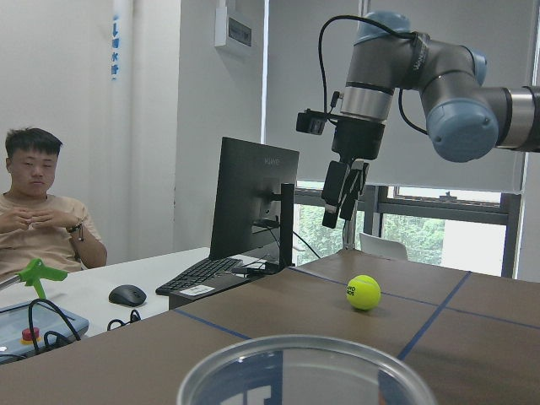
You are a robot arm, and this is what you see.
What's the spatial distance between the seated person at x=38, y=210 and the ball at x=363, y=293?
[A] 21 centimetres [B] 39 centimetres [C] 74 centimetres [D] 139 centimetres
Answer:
D
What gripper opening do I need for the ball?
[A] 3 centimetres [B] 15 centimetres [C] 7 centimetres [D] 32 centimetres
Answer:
C
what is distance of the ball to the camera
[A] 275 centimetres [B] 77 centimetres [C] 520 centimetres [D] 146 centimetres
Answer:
B
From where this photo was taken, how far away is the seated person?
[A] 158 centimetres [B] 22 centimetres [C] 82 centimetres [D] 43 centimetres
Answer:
A
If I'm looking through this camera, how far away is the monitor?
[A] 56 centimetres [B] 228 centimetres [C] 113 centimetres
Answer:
C
